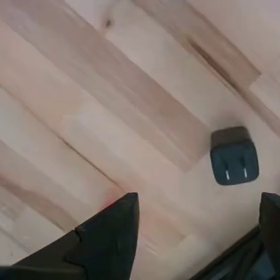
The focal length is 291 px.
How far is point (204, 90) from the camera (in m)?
0.223
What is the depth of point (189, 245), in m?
0.276
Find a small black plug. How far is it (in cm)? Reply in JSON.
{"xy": [234, 159], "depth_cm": 20.0}
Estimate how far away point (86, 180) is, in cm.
26.5
